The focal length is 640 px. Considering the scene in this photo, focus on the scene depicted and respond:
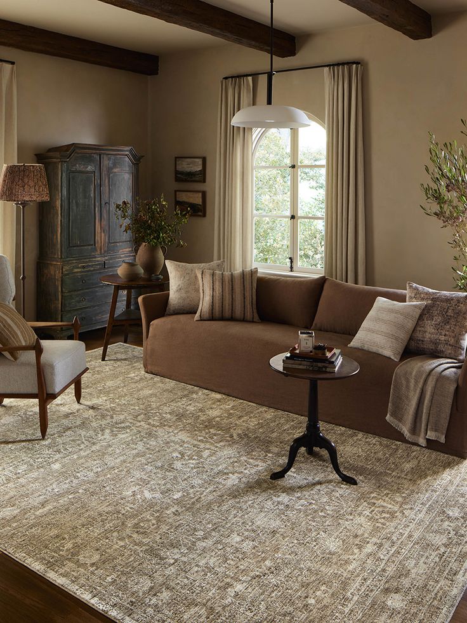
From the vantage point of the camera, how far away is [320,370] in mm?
3338

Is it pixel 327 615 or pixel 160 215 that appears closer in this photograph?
pixel 327 615

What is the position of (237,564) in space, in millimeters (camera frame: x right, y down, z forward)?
(17, 1027, 2596)

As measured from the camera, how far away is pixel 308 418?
3521mm

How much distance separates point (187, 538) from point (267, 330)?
2.12 m

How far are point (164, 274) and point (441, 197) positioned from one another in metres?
3.56

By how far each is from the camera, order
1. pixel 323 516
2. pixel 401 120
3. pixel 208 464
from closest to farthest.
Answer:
pixel 323 516
pixel 208 464
pixel 401 120

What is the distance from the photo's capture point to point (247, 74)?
6.43 metres

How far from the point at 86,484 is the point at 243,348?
1.65 m

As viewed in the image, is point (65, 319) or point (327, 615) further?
point (65, 319)

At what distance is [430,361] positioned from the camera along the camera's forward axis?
381 centimetres

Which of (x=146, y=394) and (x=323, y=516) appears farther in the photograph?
(x=146, y=394)

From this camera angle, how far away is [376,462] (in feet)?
11.7

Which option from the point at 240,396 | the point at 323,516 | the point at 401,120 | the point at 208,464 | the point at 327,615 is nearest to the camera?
the point at 327,615

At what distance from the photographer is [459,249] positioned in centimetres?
518

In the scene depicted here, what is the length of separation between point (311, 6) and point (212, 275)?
2.30m

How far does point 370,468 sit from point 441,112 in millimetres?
3294

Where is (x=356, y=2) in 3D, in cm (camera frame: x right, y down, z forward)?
(81, -204, 421)

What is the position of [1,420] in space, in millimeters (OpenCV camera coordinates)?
(-1504, 704, 4141)

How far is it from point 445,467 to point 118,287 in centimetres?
318

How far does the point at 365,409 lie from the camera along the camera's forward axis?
3990 millimetres

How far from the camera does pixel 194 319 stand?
16.5 ft

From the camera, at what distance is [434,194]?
495cm
